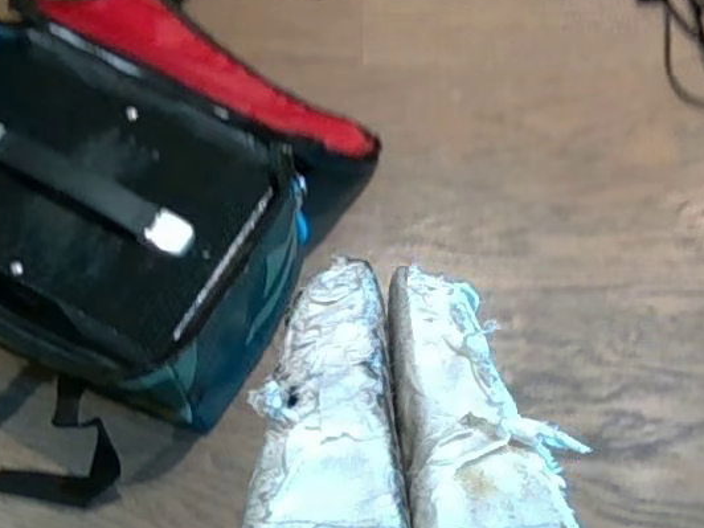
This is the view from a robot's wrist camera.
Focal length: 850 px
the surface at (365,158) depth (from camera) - 77.8 cm
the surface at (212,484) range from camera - 67.6 cm
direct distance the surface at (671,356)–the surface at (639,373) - 3.3 cm
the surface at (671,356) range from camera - 73.9 cm
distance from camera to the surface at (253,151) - 64.2 cm
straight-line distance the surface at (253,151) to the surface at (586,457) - 36.2 cm
